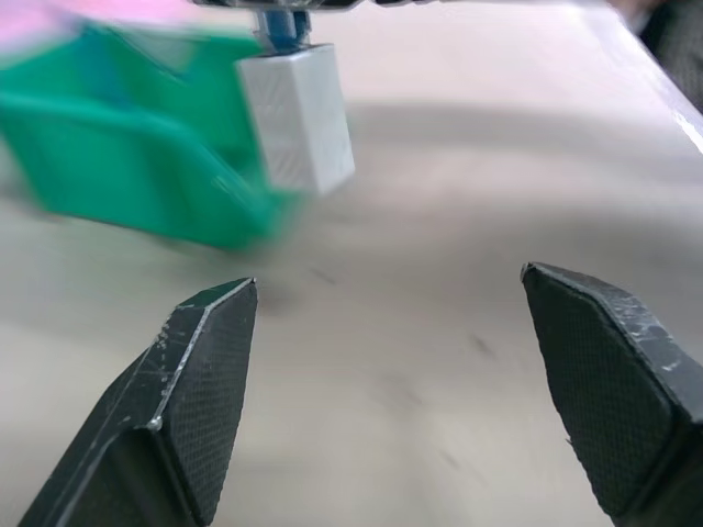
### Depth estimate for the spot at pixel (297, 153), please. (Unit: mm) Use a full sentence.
From the look of it, the spot at pixel (297, 153) is 176 mm from the camera.

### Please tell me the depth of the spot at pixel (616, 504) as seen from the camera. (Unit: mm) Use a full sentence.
Along the camera's viewing axis, the spot at pixel (616, 504) is 67 mm out.

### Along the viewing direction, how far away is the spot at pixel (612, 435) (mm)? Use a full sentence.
In camera coordinates, the spot at pixel (612, 435) has a depth of 68 mm.

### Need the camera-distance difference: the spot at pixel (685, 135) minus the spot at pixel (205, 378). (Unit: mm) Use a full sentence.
Relative to the spot at pixel (205, 378), the spot at pixel (685, 135) is further back by 268 mm.

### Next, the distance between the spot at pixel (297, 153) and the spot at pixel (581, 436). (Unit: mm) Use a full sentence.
Measured in 3D, the distance from the spot at pixel (297, 153) to the spot at pixel (581, 436) is 140 mm.

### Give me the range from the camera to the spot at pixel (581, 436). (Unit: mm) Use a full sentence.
Looking through the camera, the spot at pixel (581, 436) is about 76 mm away.

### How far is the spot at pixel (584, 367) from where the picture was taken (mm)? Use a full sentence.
The estimated depth of the spot at pixel (584, 367) from the camera is 75 mm.

